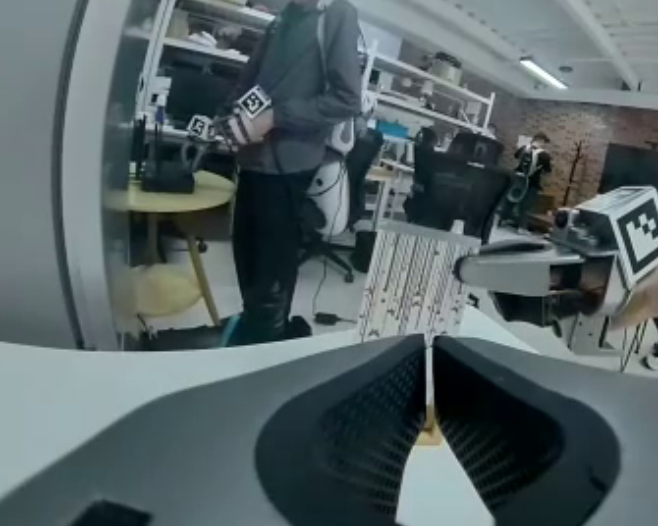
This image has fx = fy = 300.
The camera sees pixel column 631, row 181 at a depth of 2.45 m.
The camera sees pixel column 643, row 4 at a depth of 0.95 m.
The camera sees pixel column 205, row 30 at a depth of 2.34 m.
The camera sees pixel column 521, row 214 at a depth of 3.85 m.
